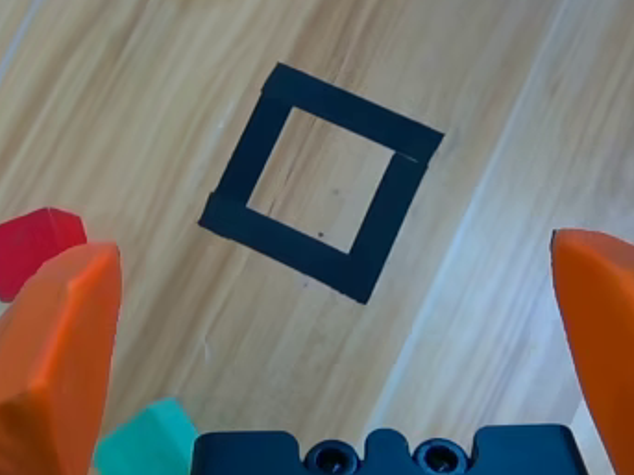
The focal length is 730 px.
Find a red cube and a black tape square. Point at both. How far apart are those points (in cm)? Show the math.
Red cube: pixel (37, 235), depth ≈ 37.7 cm
Black tape square: pixel (353, 270), depth ≈ 39.1 cm
Gap across the image ≈ 16.6 cm
Depth gap = 39.1 - 37.7 = 1.4 cm
Total distance = √(gap across the image² + depth gap²) = √(16.6² + 1.4²) = 16.7 cm
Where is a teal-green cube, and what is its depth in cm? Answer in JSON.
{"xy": [143, 457], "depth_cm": 35.3}
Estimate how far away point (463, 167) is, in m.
0.391
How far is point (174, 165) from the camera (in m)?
0.414
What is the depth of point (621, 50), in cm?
38.7
